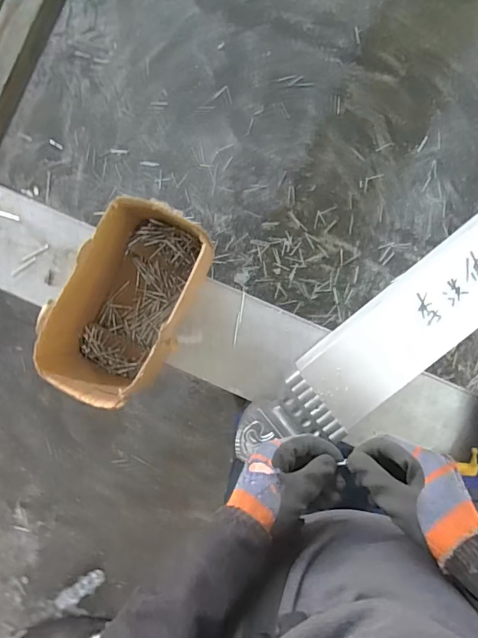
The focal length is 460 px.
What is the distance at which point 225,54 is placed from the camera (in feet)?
4.33

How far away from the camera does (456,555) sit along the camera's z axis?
39.4 cm

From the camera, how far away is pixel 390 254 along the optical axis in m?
1.30

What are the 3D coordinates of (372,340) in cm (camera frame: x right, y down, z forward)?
(17.2, 2.8, 58.9)

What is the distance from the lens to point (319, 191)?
131.2cm

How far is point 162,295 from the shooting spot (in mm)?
694

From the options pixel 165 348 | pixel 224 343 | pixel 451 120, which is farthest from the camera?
pixel 451 120

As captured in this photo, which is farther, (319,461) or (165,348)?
(165,348)

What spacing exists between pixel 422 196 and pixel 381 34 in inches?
18.15

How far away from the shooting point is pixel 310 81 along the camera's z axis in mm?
1304

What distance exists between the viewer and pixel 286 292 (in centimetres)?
133.1

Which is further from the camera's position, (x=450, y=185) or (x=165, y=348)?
(x=450, y=185)

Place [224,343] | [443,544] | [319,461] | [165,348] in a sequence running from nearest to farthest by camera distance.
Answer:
[443,544], [319,461], [165,348], [224,343]

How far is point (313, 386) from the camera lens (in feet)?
1.94

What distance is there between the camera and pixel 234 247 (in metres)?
1.33

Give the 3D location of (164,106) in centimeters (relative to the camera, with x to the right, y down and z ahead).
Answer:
(-21.8, -61.8, 134.0)

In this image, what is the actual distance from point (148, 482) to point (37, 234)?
913 mm

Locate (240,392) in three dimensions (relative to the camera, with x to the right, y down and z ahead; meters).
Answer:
(0.001, 0.115, 0.704)

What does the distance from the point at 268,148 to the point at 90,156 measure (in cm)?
52.3

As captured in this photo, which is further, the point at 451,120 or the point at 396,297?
the point at 451,120

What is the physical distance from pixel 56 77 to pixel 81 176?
0.29 metres

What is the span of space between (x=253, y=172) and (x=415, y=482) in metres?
1.07

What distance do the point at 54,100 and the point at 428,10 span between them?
108.1cm
